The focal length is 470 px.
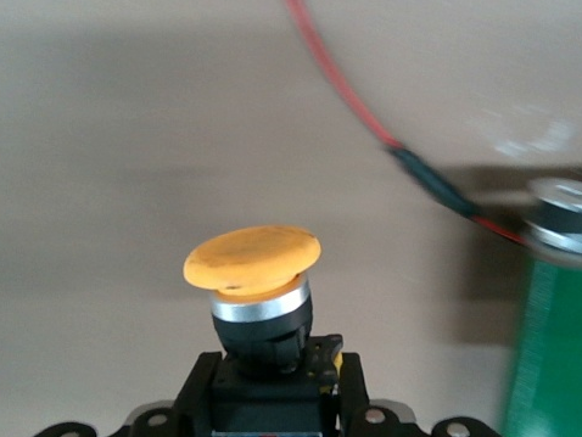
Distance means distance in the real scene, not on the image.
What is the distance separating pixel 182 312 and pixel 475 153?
0.630ft

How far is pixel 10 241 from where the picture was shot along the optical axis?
0.278 m

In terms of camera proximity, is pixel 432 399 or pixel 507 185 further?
pixel 432 399

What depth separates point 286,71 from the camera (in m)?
0.224

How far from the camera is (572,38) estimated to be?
0.207 metres

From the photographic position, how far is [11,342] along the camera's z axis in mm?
313

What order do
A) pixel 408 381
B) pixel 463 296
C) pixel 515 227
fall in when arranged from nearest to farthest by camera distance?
pixel 515 227, pixel 463 296, pixel 408 381

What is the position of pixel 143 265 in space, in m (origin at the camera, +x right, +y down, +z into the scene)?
(-0.086, 0.027, 0.279)

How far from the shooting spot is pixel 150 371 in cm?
31.6

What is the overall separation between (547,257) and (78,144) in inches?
9.04

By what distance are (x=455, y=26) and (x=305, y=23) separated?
69 millimetres

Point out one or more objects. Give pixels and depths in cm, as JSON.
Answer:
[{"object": "yellow-capped button", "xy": [258, 274], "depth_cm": 12.7}]

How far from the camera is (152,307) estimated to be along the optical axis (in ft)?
0.959

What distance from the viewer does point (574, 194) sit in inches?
7.13

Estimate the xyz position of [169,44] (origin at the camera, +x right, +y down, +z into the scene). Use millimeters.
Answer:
(-57, -83, 222)

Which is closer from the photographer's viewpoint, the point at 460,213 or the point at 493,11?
the point at 493,11

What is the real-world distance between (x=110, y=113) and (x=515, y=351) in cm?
22.6

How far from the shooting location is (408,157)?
0.235m
